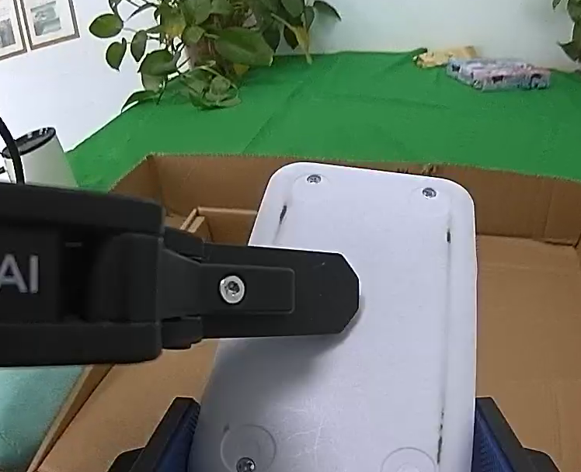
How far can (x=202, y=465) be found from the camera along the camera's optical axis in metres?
0.100

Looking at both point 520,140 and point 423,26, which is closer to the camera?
point 520,140

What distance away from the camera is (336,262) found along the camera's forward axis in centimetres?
10.8

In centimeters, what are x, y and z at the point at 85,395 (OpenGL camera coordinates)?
(-14.4, -10.7, -30.1)

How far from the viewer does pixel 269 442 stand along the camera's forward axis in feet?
0.331

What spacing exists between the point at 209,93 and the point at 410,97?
44.9cm

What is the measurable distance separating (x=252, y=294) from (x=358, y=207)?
0.186 feet

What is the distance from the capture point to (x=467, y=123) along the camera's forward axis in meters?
0.827

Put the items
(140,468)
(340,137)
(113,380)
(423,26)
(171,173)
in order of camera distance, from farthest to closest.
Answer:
(423,26)
(340,137)
(171,173)
(113,380)
(140,468)

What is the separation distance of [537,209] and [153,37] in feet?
3.259

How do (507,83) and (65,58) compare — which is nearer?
(507,83)

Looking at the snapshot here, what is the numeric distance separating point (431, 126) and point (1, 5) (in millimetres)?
1759

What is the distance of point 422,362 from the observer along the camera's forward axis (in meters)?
0.108

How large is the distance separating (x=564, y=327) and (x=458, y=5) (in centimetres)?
108.5

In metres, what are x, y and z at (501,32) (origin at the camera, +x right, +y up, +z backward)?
(0.565, 0.575, -1.161)

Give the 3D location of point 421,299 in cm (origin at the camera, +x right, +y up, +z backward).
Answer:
(3.3, -1.6, -11.8)

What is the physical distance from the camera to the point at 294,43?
4.177ft

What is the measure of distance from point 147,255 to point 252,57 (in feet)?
3.617

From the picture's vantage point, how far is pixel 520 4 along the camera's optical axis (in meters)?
1.096

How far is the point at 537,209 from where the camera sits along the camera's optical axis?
460 millimetres

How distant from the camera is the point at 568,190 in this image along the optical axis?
437 mm

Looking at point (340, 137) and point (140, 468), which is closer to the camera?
point (140, 468)

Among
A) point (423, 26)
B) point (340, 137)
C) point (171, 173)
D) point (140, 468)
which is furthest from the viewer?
point (423, 26)
